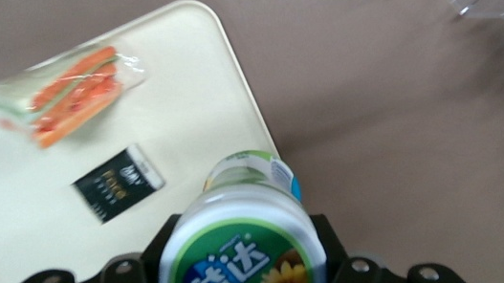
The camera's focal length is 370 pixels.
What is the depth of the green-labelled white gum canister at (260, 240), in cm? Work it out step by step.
Actual span ≈ 4.7 cm
Endpoints: (169, 240), (318, 240)
Span in the image = 318 - 169 = 149 px
Distance = focal length × actual span / span in the image = 370 × 4.7 / 149 = 11.7 cm
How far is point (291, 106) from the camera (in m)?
0.387
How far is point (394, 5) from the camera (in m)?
0.367
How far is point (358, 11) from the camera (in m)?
0.369
